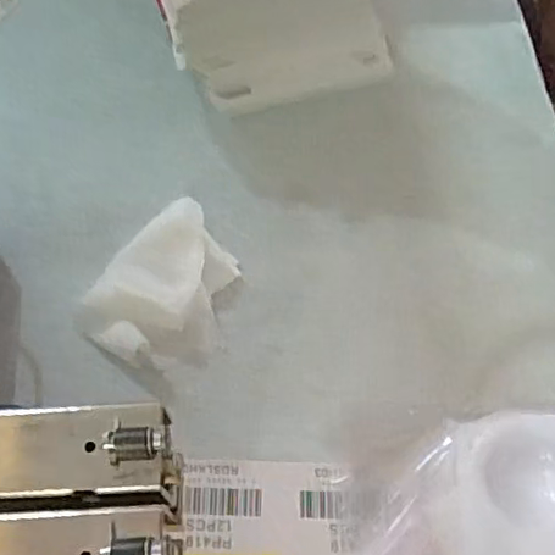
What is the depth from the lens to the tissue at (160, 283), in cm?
33.4
